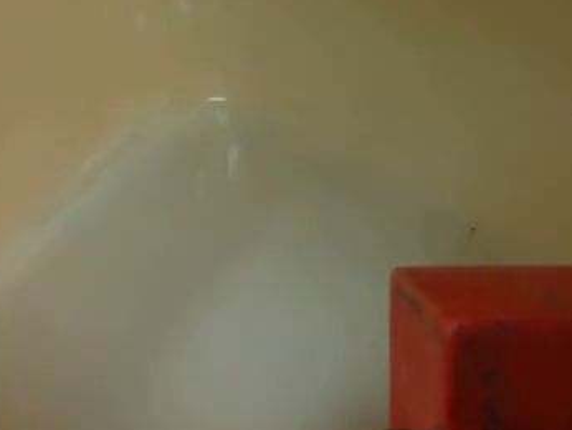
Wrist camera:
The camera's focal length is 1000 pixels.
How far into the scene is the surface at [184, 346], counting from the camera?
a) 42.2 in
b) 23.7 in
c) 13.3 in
c
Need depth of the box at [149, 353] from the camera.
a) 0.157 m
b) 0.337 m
b
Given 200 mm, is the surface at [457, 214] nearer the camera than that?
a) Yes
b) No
b
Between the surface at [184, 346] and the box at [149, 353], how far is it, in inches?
0.5 in.
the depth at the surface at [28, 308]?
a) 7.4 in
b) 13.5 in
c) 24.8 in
b
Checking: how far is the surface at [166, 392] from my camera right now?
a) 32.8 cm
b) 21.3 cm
a
